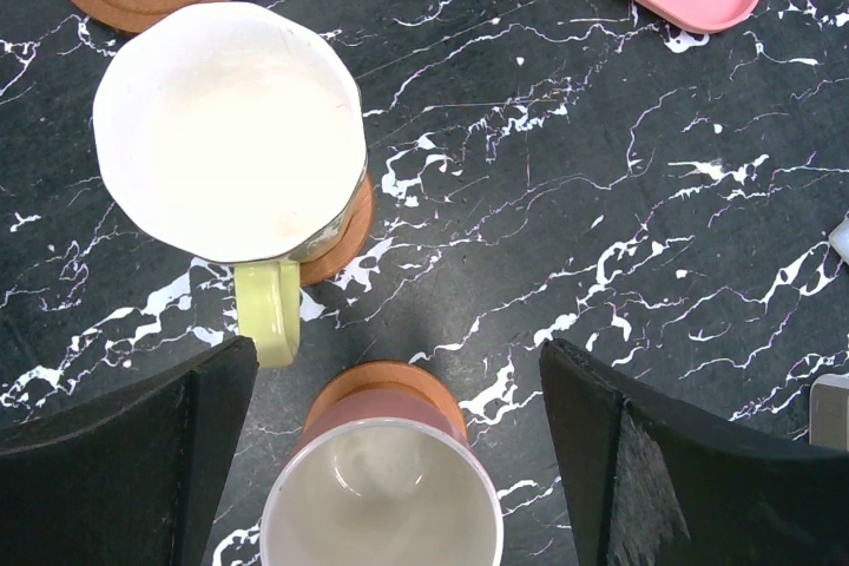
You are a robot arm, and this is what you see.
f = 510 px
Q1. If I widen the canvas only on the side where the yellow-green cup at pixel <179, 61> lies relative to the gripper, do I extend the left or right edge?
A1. left

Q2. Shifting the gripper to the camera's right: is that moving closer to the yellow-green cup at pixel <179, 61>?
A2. no

